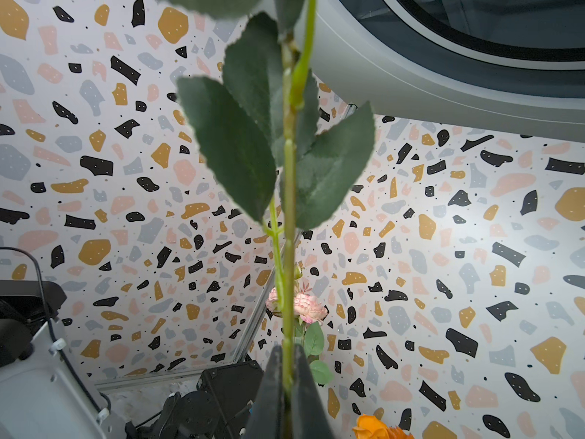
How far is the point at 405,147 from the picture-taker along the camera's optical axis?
701mm

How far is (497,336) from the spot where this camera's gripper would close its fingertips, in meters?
0.58

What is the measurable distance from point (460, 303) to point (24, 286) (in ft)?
2.33

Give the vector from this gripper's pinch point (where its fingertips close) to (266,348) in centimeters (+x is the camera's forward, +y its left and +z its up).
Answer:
(78.1, 9.2, -37.9)

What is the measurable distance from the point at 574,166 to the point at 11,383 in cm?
84.7

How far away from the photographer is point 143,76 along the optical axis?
0.51 meters

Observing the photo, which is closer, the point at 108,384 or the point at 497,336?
the point at 497,336

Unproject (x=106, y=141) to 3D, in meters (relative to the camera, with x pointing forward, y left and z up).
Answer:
(0.509, 0.392, 0.154)

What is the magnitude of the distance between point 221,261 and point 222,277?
0.06 m

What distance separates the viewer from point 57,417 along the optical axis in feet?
0.77

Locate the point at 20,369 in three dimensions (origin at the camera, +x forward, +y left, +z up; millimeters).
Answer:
(207, 234, -120)

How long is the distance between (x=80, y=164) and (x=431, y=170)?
80.7 centimetres

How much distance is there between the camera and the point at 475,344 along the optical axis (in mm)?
504

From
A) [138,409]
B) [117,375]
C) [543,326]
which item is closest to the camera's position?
[543,326]

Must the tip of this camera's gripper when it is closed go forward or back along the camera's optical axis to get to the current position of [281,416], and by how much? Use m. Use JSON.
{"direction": "back", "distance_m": 0.026}

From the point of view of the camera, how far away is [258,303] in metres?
0.91

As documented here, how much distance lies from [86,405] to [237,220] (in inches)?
21.36

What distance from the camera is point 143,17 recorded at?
482mm

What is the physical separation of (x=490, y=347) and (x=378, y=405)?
0.28 meters

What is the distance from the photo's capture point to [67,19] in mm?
421

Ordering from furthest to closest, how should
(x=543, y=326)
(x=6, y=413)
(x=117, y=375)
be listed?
(x=117, y=375) → (x=543, y=326) → (x=6, y=413)

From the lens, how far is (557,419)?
0.41 m

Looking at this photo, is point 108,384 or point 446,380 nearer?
point 446,380

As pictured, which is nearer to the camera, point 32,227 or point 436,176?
point 32,227

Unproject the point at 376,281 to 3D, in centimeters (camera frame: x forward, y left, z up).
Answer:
(67.0, -22.7, -15.5)

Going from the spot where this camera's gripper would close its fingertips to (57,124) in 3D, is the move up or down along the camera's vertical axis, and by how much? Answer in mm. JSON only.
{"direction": "up", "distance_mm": 219}

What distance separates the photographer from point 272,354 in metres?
0.09
